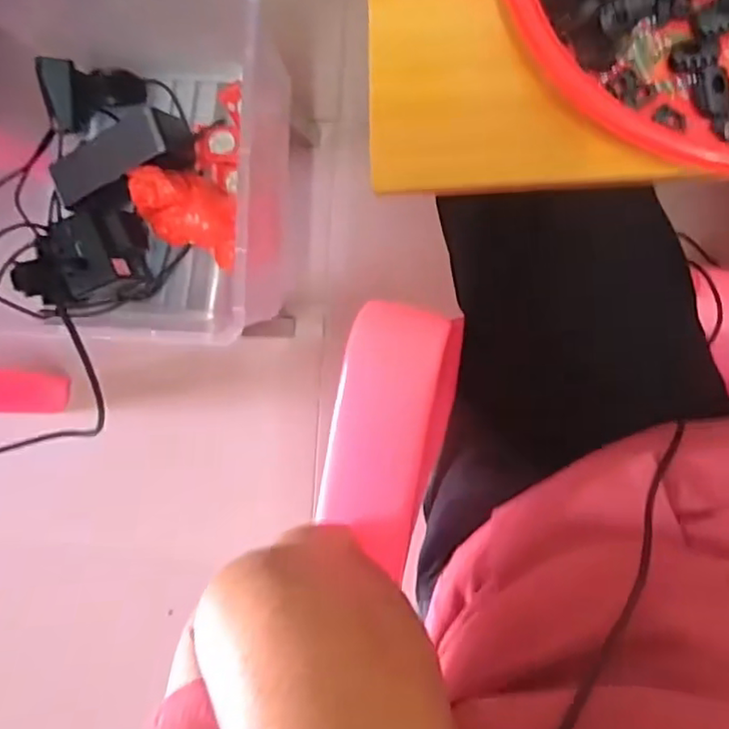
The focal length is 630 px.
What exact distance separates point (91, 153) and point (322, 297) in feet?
1.089

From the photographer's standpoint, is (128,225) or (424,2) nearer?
(424,2)

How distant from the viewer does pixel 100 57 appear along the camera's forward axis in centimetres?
70.5

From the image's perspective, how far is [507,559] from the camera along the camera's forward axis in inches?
13.37

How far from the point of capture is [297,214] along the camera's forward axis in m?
0.822

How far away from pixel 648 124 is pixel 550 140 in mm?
49

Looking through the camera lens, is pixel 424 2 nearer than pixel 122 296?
Yes

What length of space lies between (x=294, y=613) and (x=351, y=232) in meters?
0.722

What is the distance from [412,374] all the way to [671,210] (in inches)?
22.64

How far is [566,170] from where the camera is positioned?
1.016 ft

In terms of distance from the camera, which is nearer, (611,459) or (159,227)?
(611,459)

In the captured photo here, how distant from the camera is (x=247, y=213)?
49.2 cm

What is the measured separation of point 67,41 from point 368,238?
421 millimetres

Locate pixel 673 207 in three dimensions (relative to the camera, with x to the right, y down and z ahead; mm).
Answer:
(375, -192, 714)

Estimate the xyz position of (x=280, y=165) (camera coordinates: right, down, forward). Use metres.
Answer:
(-0.080, -0.197, 0.612)

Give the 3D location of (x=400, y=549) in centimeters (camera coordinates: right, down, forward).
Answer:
(2.0, 9.1, 32.7)

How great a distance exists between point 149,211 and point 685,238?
601 millimetres

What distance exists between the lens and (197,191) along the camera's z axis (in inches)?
23.25

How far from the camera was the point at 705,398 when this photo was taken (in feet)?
1.391

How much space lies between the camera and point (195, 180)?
1.976 ft

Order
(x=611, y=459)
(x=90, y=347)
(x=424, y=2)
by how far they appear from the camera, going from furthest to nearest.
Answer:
(x=90, y=347) → (x=611, y=459) → (x=424, y=2)

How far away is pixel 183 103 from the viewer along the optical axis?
66.0 centimetres

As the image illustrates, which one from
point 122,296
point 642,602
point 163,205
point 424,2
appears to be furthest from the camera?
point 122,296
